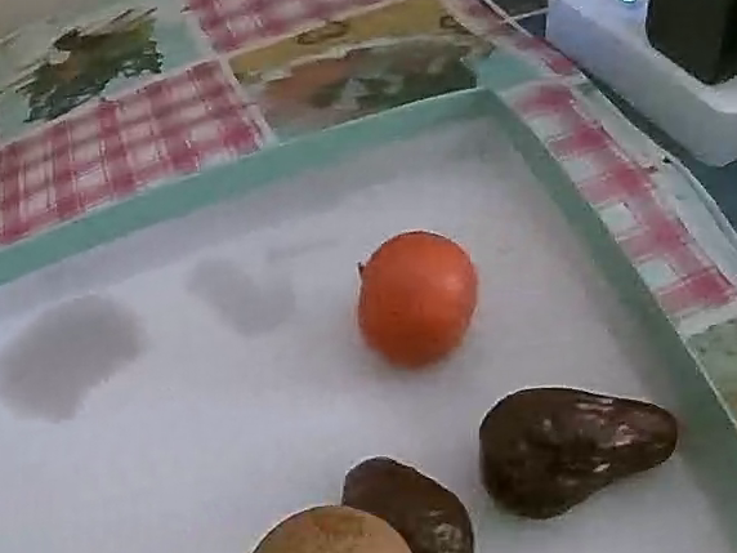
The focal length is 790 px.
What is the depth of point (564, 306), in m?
0.244
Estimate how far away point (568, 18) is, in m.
0.312
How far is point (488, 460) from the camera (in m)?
0.200
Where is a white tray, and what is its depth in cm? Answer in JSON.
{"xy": [106, 417], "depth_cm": 25.2}
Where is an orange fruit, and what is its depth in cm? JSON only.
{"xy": [421, 277], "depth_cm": 21.7}
